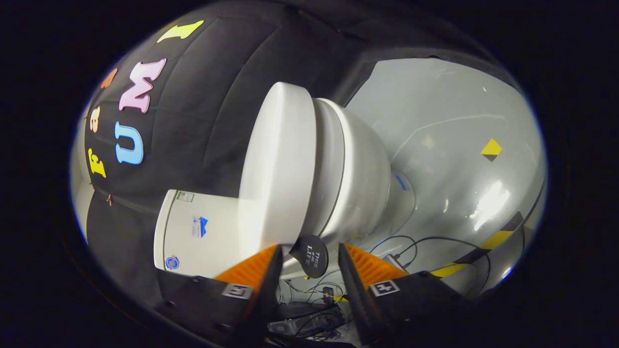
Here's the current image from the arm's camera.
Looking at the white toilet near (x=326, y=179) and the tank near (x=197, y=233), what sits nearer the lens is the white toilet.
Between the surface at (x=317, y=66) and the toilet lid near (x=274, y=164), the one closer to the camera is the toilet lid near (x=274, y=164).
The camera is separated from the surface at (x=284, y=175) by one hundred thirty-four millimetres.
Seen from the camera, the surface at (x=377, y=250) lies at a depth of four hundred sixty-nine millimetres.
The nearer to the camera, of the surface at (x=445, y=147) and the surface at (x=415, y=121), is the surface at (x=445, y=147).
